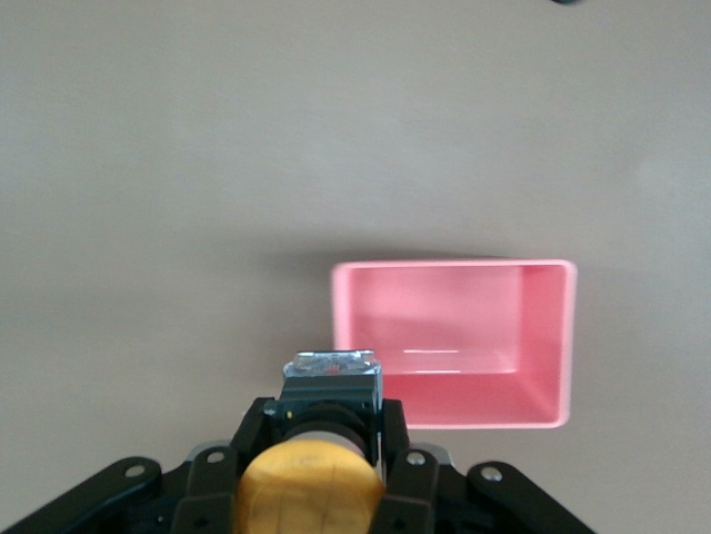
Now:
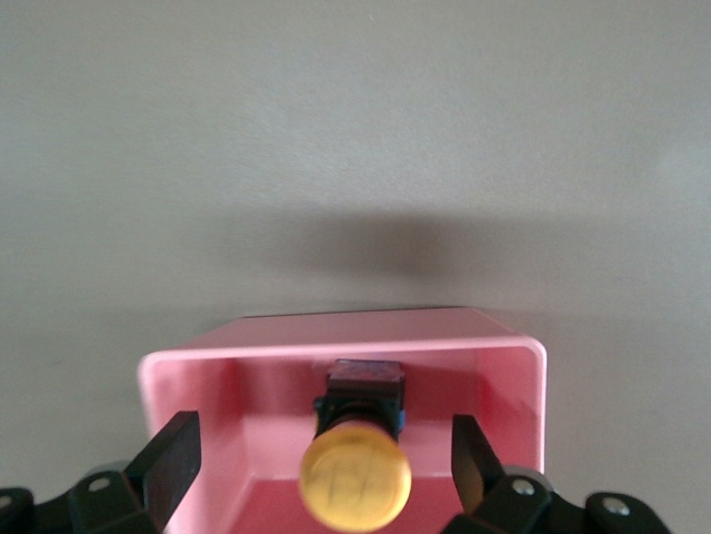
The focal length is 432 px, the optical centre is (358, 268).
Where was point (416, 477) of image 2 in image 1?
[474, 375]
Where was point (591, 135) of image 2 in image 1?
[597, 148]
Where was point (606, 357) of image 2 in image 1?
[602, 294]
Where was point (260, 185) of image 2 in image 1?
[383, 172]
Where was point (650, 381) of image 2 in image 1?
[630, 310]
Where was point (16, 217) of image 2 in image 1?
[211, 187]
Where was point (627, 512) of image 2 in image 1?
on the gripper
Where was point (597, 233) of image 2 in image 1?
[599, 211]
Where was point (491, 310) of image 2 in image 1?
[529, 260]
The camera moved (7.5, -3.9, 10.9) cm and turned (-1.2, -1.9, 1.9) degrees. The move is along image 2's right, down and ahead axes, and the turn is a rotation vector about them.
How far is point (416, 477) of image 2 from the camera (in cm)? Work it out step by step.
Same point in image 1: (474, 375)
Lens distortion: small
With the camera's turn undone = (474, 375) rotated by (1.2, 1.9, -1.9) degrees = (492, 362)
Parallax in y = 362 - 477 = -115 px
Pixels from centre = 362 - 268 = 94 px
Depth = (focal length × move down - pixels from centre × move ahead) / parallax = (432 × (-3.9) - 94 × 10.9) / (-115) = (-1684.8 - 1024.6) / (-115) = -2709.4 / (-115) = 23.6 cm
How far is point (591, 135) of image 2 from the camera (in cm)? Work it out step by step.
Same point in image 1: (597, 148)
Lens distortion: small
With the camera's turn undone = (597, 148) rotated by (1.2, 1.9, -1.9) degrees = (613, 127)
Parallax in x = 613 - 591 = 22 px
Pixels from centre = 613 - 358 = 255 px
Depth = (focal length × move right - pixels from centre × move ahead) / parallax = (432 × 7.5 - 255 × 10.9) / 22 = (3240 - 2779.5) / 22 = 460.5 / 22 = 20.9 cm
